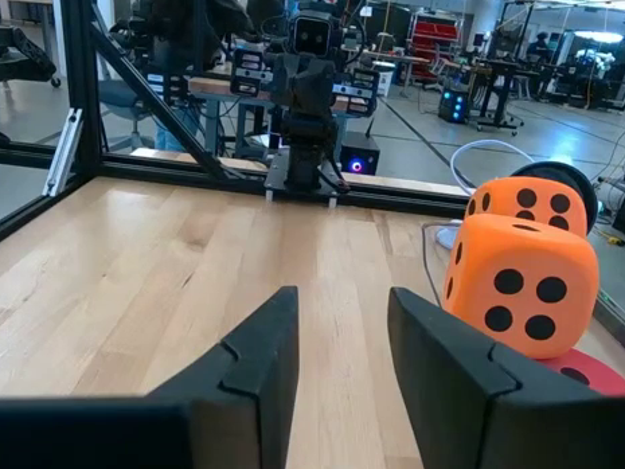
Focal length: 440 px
Query: Checking: how far is point x=422, y=239 from point x=449, y=196 (metres)?
Result: Around 0.171 meters
Query: What depth does the camera see point x=589, y=137 at (metres)?
Result: Around 4.569 meters
Query: For this image, determine the depth of point x=531, y=78. Give it in metres.
Result: Around 5.240 meters
Query: Between point x=131, y=276 and point x=449, y=196, what's closest to the camera?
Result: Point x=131, y=276
Query: Let me check the distance from point x=461, y=46 to point x=589, y=137. Give it in metres.
Result: Around 1.721 meters
Query: Give me the direct distance from point x=343, y=323 to point x=131, y=276. Give it in metres.
Result: Around 0.234 meters
Query: Which is nearest the camera out of point x=343, y=323 and point x=461, y=46?
Result: Point x=343, y=323
Query: Point x=422, y=239 is how far from the camera (metres)?
Result: Around 0.663 meters
